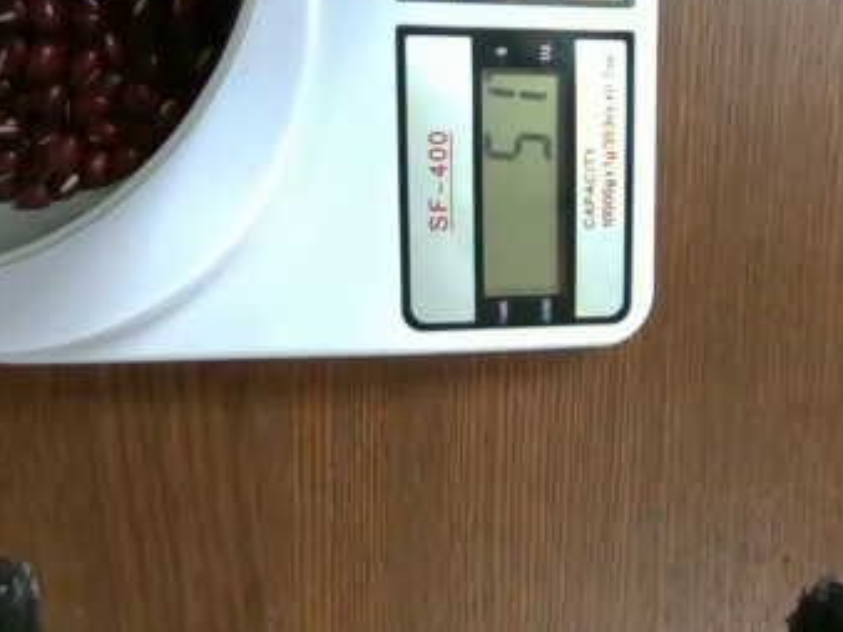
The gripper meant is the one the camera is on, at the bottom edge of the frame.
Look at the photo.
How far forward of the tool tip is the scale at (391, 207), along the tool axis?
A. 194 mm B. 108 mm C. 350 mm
B.
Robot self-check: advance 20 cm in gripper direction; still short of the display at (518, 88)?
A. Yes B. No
B.
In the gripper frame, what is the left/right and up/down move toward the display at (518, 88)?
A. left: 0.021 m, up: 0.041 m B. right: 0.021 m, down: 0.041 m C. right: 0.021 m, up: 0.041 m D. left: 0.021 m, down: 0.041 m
C.
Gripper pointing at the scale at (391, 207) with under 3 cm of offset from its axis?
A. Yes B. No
A.
